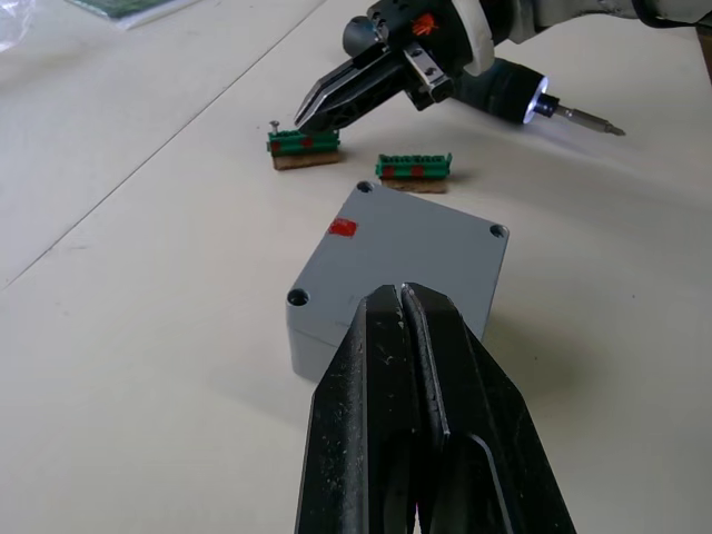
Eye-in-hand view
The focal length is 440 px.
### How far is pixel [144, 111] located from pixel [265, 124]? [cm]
8.7 cm

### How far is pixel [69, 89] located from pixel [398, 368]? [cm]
36.3 cm

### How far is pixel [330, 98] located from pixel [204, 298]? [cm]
13.7 cm

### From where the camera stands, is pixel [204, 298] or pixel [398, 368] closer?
pixel [398, 368]

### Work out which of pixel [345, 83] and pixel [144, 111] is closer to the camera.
pixel [345, 83]

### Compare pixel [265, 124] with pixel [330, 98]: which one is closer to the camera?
pixel [330, 98]

